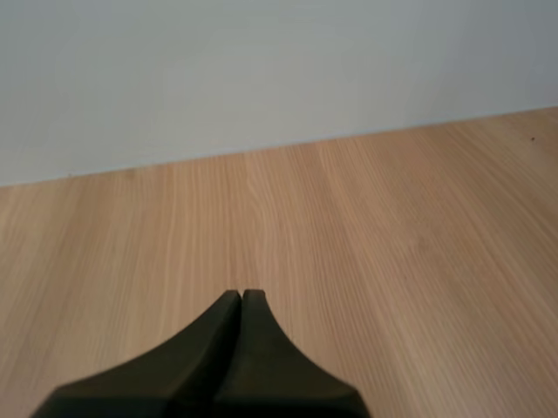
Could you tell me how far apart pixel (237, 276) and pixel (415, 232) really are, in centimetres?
16.1
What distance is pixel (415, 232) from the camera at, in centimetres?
30.0
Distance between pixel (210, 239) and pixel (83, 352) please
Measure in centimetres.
12.9
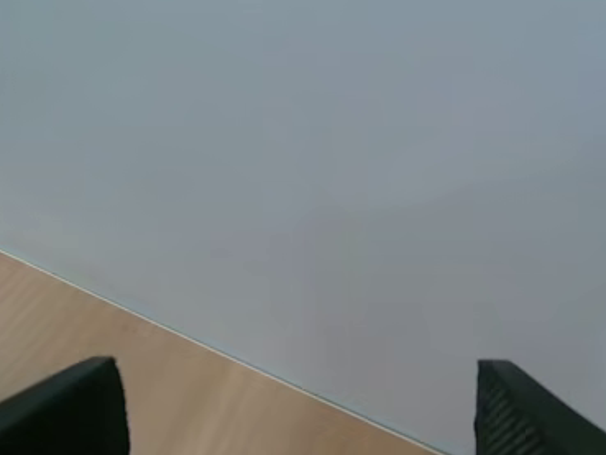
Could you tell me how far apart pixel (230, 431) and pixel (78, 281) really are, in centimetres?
14.9
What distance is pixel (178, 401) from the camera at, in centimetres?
40.2
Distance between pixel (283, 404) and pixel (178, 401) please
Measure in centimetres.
6.5
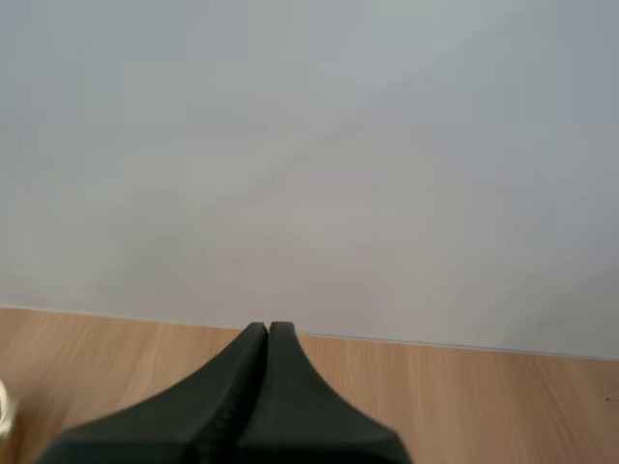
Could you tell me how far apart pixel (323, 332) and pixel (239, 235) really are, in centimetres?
20.1
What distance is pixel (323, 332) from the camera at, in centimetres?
51.5
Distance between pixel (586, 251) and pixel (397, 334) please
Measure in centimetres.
23.8
